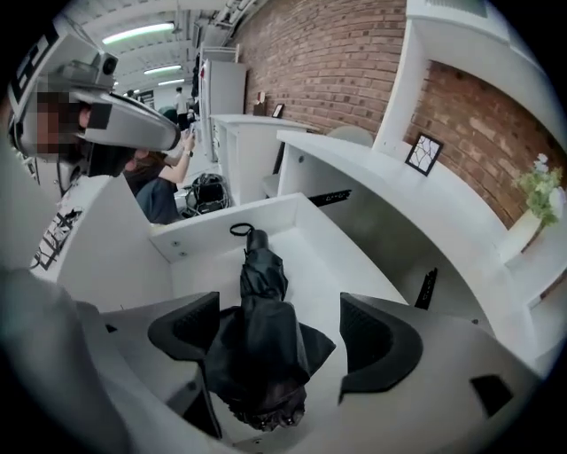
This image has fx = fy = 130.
Question: Between the folded black umbrella located at (258, 328) and the open white drawer located at (318, 233), which is further from where the shot was taken?
Answer: The open white drawer.

Question: depth from camera for the point at (216, 215)
Report lengths in centimeters. Roughly is fine. Don't use digits.
Answer: Twenty centimetres.

Question: Give the depth of the point at (230, 186) relative to the camera. Report lengths in centimeters. Roughly is fine. Don't use digits.
Answer: One hundred eleven centimetres.

Question: I need to know: is the point at (237, 113) over 300 centimetres from the camera? Yes or no?
Answer: No.

Question: quick q: the point at (220, 113) under 300 centimetres from the cam? Yes or no?
Answer: Yes.

